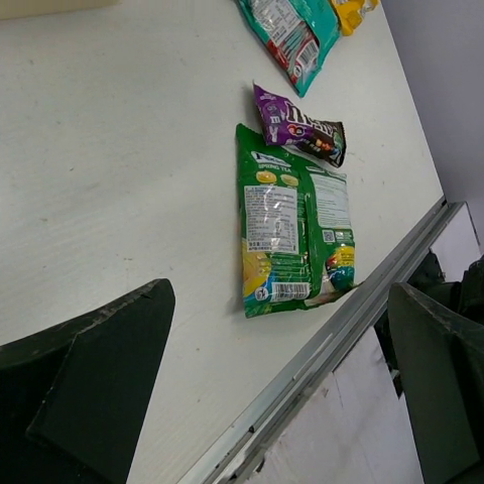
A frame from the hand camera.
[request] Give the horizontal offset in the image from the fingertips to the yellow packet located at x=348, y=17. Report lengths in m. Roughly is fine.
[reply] Right 0.07 metres.
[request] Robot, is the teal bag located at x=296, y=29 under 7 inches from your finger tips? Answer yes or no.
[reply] No.
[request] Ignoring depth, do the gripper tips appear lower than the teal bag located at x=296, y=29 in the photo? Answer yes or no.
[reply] Yes.
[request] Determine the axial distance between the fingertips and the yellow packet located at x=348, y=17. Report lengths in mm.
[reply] 434 millimetres.
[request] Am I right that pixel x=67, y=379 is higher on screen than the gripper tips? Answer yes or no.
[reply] No.
